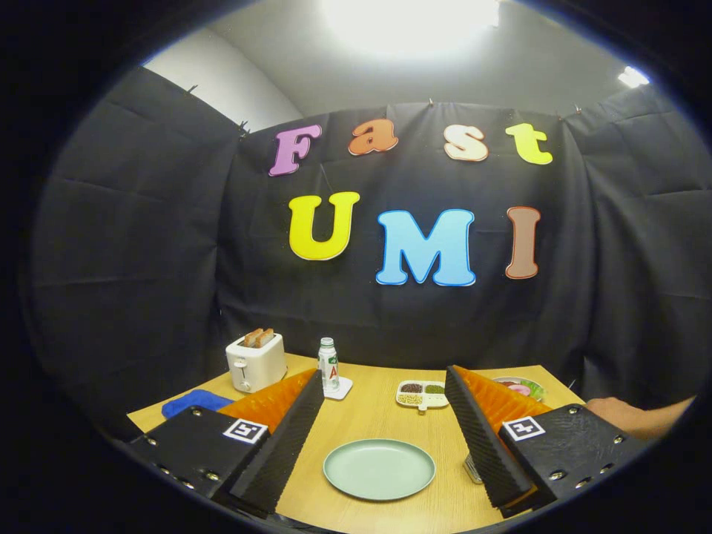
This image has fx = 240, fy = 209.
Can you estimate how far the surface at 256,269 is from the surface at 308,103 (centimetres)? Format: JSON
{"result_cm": 237.5}

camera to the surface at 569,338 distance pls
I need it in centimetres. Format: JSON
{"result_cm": 65.4}

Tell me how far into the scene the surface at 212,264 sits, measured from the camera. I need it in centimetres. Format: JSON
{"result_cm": 119.2}

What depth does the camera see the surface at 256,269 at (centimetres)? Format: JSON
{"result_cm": 110.0}

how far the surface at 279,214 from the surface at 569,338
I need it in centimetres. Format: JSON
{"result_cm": 142.8}

